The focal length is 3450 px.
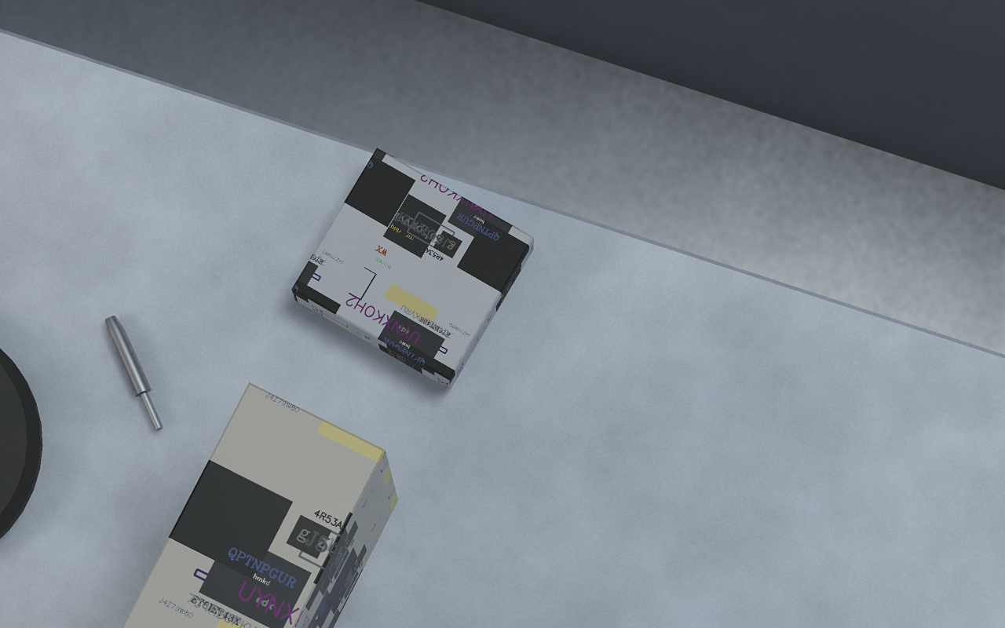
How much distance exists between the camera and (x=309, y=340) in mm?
1519

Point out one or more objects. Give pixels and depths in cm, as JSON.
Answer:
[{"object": "plug", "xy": [132, 367], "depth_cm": 150.9}]

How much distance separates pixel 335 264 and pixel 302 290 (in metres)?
0.018

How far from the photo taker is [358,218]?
1498 millimetres

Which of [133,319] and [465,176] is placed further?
[465,176]

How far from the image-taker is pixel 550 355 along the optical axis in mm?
1518

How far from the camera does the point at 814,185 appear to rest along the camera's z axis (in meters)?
2.297

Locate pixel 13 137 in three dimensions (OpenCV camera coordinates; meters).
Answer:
(-0.218, -0.078, 1.535)

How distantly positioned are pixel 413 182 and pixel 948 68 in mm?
642

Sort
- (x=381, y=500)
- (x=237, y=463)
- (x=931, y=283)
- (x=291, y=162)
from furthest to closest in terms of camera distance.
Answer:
(x=931, y=283)
(x=291, y=162)
(x=381, y=500)
(x=237, y=463)

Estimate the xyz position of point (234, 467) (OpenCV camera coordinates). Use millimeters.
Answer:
(-104, 60, 1340)

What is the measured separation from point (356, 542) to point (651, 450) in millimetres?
165

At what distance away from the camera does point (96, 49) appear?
2313mm

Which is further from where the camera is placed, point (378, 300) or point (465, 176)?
point (465, 176)

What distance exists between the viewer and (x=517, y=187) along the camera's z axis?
7.536 feet

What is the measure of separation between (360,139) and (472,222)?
81.3 cm

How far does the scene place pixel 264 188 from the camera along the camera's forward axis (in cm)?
153.1

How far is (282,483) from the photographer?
1339 mm
